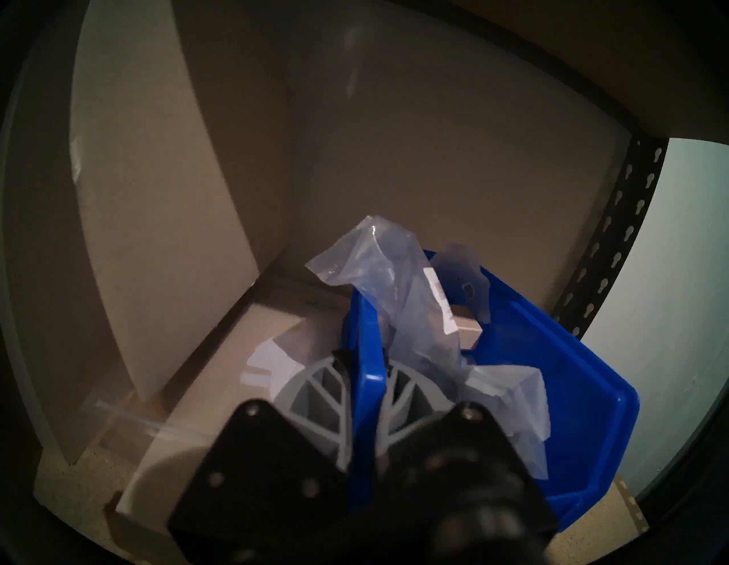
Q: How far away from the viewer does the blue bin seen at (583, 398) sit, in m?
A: Around 0.131 metres
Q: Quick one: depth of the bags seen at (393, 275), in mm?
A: Around 138 millimetres
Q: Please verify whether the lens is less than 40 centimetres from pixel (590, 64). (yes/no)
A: Yes
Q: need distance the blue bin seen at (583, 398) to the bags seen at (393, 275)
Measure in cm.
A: Around 12.4 centimetres
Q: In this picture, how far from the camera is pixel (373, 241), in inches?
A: Around 5.6 inches
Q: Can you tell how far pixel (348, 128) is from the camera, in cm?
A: Around 29.9 centimetres
